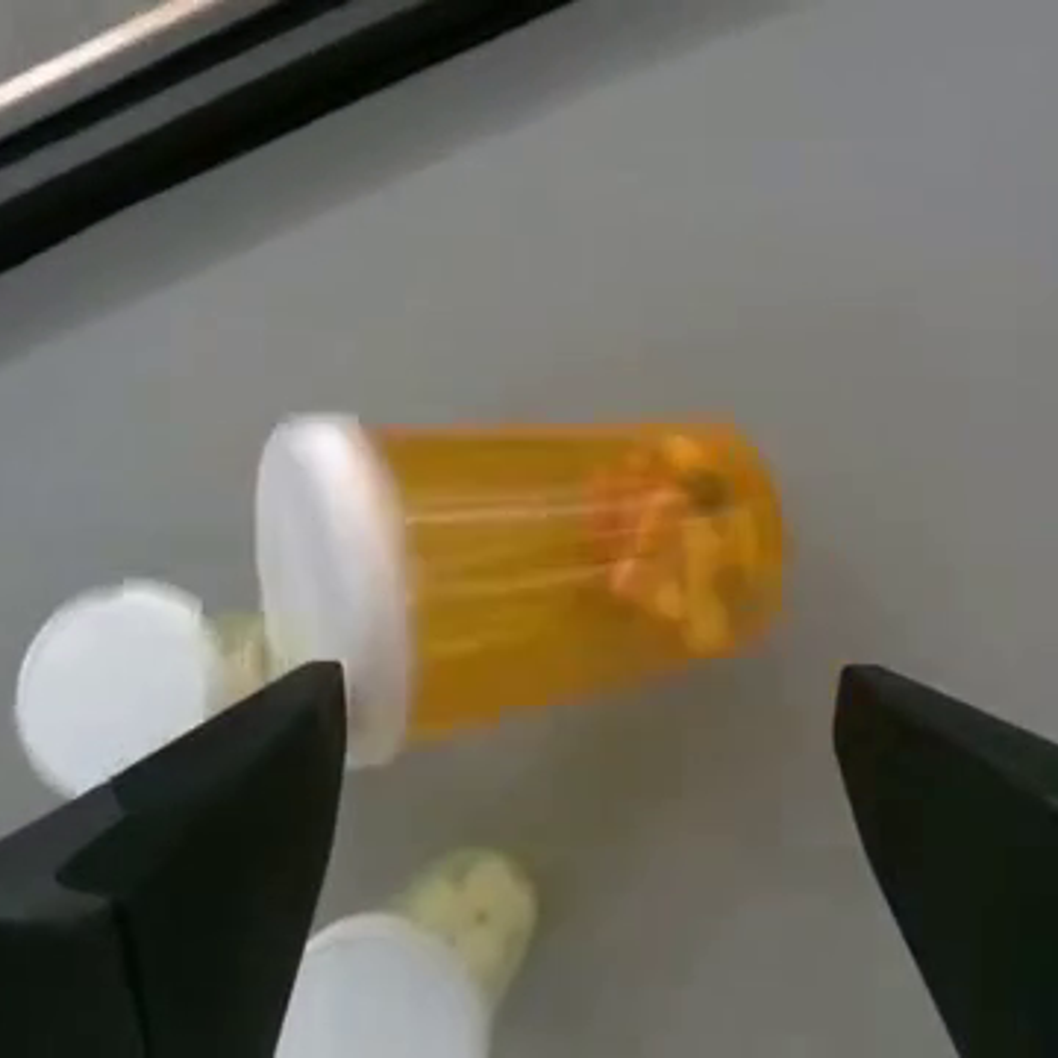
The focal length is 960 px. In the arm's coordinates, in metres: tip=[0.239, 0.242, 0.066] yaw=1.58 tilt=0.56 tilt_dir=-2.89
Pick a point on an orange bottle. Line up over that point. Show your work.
Orange bottle: at (530, 574)
Going straight down, the gripper lands at: (616, 709)
Error right in the picture ~ -0.009 m
Error up in the picture ~ 0.016 m
Picture right, in the arm's axes = (cos(yaw), sin(yaw)) = (cos(1.58), sin(1.58)) = (-0.009, 1.000)
Picture up, in the arm's axes = (-sin(yaw), cos(yaw)) = (-1.000, -0.009)
Move = error right * picture right + error up * picture up = -0.009 * (-0.009, 1.000) + 0.016 * (-1.000, -0.009) = (-0.016, -0.009) m
Target = tip + move = (0.239, 0.242) + (-0.016, -0.009) = (0.223, 0.233) m
Distance to move = sqrt((-0.016)**2 + (-0.009)**2) = 0.018 m
Already lined up (within 0.02 m)? 0.018 < 0.02, so yes
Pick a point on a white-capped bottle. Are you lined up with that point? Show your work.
White-capped bottle: at (116, 683)
Going straight down, the gripper lands at: (616, 709)
Error right in the picture ~ -0.058 m
Error up in the picture ~ 0.003 m
Picture right, in the arm's axes = (cos(yaw), sin(yaw)) = (cos(1.58), sin(1.58)) = (-0.009, 1.000)
Picture up, in the arm's axes = (-sin(yaw), cos(yaw)) = (-1.000, -0.009)
Move = error right * picture right + error up * picture up = -0.058 * (-0.009, 1.000) + 0.003 * (-1.000, -0.009) = (-0.002, -0.058) m
Target = tip + move = (0.239, 0.242) + (-0.002, -0.058) = (0.237, 0.184) m
Distance to move = sqrt((-0.002)**2 + (-0.058)**2) = 0.058 m
Lined up (within 0.02 m)? 0.058 >= 0.02, so no
